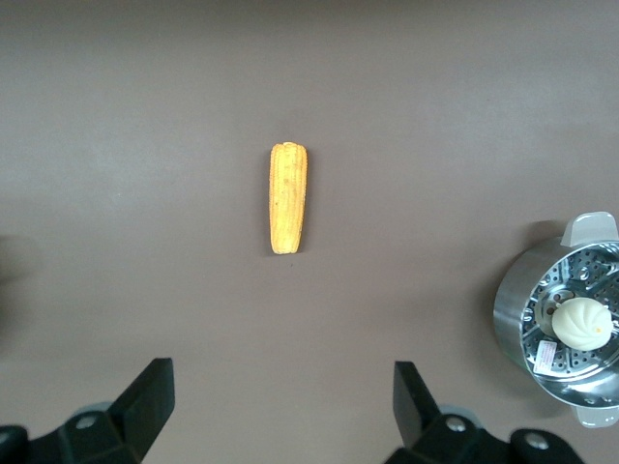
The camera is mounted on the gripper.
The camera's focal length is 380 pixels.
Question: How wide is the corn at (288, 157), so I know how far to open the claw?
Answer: It measures about 1.9 inches.

